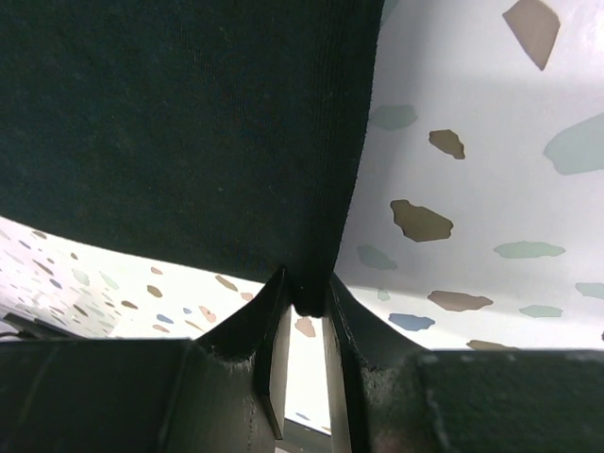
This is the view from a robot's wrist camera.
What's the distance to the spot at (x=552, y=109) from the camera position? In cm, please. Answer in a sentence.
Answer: From where the picture was taken, the spot at (x=552, y=109) is about 7.6 cm away.
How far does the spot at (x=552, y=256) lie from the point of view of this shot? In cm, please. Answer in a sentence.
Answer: Measured from the camera, the spot at (x=552, y=256) is 10.2 cm away.
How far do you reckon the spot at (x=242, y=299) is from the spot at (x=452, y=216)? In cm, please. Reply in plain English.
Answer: Straight-line distance, the spot at (x=242, y=299) to the spot at (x=452, y=216): 12.6 cm.
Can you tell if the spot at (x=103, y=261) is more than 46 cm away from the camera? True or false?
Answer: false
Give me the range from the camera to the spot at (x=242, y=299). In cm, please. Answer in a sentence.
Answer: The spot at (x=242, y=299) is at a depth of 19.7 cm.
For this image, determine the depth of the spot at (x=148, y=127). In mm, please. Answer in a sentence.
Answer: Looking through the camera, the spot at (x=148, y=127) is about 121 mm away.
